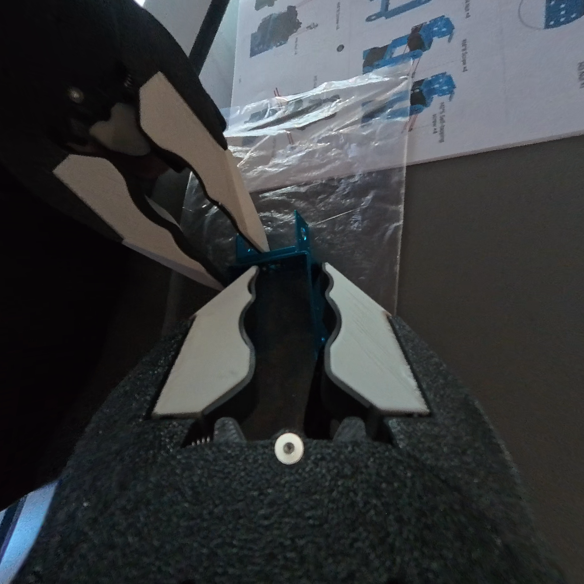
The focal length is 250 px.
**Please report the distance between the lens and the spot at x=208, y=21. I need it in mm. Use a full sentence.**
The camera sees the spot at x=208, y=21 at a depth of 1328 millimeters.

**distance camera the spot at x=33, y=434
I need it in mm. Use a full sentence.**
Looking through the camera, the spot at x=33, y=434 is about 201 millimeters away.

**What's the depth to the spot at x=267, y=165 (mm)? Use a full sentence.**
The spot at x=267, y=165 is at a depth of 189 millimeters.

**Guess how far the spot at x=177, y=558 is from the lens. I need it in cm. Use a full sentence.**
Measured from the camera, the spot at x=177, y=558 is 3.8 centimeters away.

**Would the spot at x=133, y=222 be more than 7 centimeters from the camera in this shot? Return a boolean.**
true

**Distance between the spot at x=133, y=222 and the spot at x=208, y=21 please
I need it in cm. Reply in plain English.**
Straight-line distance, the spot at x=133, y=222 to the spot at x=208, y=21: 190.0 centimeters.

